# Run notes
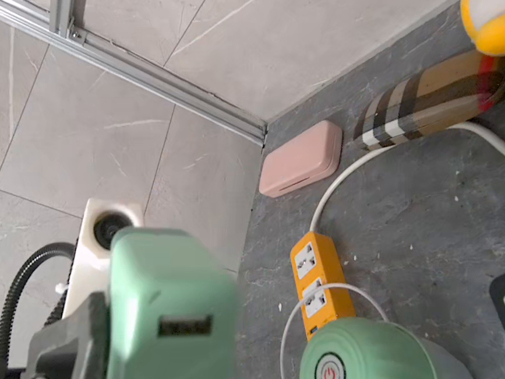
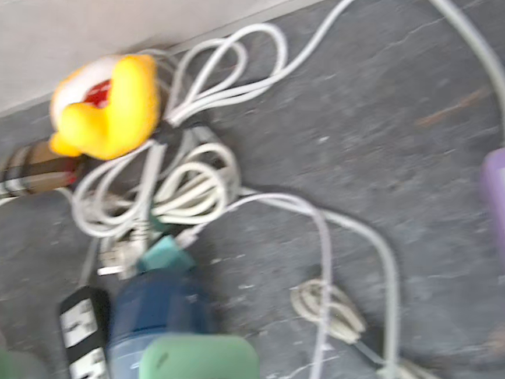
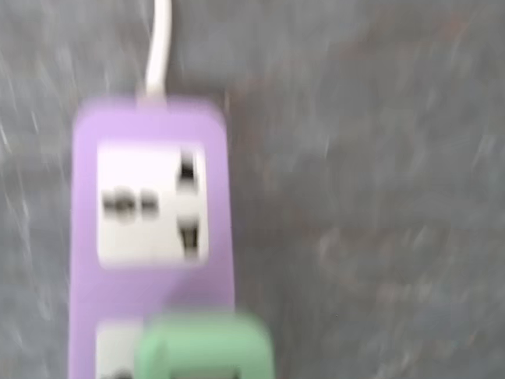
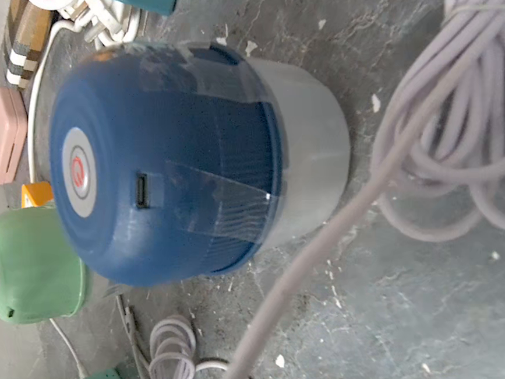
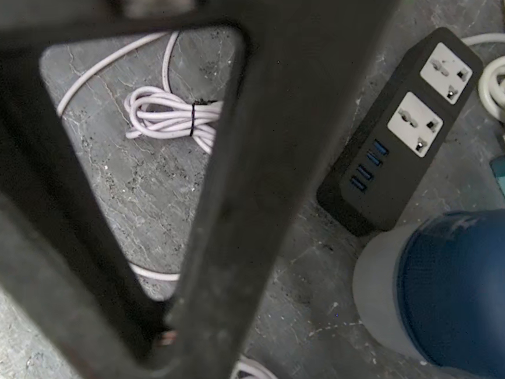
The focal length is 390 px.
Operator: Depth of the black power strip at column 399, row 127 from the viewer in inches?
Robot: roughly 11.6 inches
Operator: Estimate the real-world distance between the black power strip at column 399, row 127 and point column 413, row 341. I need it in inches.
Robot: roughly 5.4 inches
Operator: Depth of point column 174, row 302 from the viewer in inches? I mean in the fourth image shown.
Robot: roughly 12.0 inches
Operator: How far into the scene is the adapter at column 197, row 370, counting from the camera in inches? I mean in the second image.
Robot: roughly 3.0 inches
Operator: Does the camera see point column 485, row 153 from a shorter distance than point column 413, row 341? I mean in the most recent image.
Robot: no
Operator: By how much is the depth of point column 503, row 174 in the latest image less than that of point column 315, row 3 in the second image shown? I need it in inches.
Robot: 4.8 inches
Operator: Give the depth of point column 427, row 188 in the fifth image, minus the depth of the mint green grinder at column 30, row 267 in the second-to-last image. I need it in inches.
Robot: 3.0 inches
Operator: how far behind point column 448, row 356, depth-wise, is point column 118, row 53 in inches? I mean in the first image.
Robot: roughly 15.6 inches
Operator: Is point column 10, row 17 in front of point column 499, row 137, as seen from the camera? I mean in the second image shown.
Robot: no
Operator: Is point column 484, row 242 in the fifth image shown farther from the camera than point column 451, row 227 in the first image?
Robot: no
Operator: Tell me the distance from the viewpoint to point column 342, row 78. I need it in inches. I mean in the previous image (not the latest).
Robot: roughly 7.4 inches
